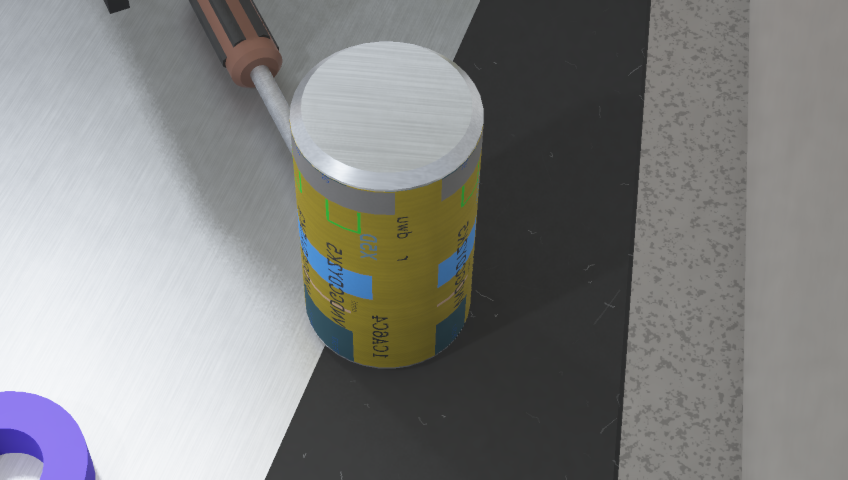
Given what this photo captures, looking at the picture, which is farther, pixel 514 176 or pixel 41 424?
pixel 514 176

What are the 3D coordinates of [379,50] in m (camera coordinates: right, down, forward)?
(-0.015, -0.066, 0.532)

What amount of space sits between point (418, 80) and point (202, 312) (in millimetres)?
150

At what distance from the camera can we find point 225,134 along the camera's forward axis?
0.666 meters

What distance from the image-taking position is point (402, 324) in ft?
1.867

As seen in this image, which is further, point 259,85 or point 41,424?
point 259,85

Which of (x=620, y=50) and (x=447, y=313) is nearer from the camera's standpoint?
(x=447, y=313)

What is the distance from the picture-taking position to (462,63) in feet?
2.274

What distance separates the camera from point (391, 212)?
1.678 feet

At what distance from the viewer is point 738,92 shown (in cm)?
179.6

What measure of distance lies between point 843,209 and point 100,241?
70.6cm

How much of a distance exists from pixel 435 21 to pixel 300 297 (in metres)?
0.163

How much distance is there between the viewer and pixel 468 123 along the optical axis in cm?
51.3

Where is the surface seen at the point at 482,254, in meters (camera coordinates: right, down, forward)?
(0.024, 0.006, 0.632)

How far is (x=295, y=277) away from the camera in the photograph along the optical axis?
623 mm

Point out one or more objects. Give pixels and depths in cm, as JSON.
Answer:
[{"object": "can", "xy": [387, 200], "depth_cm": 50.6}]

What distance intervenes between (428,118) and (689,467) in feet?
3.485

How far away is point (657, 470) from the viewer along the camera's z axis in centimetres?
150.7
